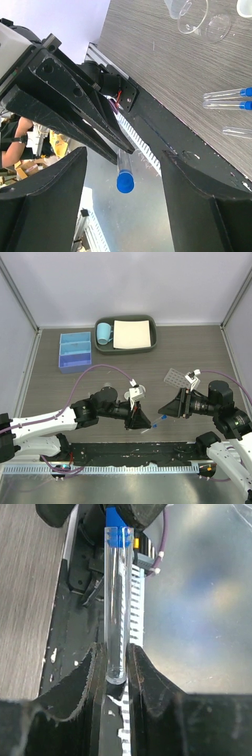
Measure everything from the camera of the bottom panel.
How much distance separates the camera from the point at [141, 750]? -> Around 7cm
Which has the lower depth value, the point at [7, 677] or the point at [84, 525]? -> The point at [7, 677]
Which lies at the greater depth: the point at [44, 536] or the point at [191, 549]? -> The point at [191, 549]
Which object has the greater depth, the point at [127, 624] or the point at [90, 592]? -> The point at [90, 592]
